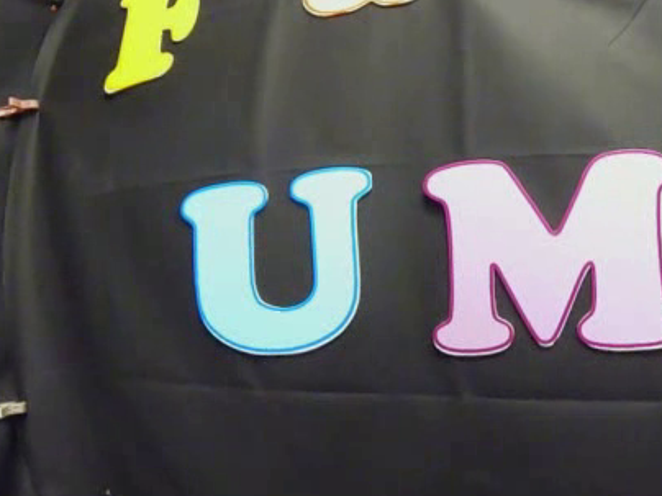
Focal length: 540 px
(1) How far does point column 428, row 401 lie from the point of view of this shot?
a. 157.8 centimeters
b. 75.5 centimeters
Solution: b.
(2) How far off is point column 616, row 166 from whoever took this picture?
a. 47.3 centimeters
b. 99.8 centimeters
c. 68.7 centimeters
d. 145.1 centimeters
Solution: c.
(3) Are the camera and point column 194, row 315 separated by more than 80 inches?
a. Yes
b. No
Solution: b.
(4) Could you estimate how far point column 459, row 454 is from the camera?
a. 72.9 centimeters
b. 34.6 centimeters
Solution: a.
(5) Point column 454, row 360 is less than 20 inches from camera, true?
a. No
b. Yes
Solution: a.
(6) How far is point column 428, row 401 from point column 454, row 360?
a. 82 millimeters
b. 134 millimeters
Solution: a.
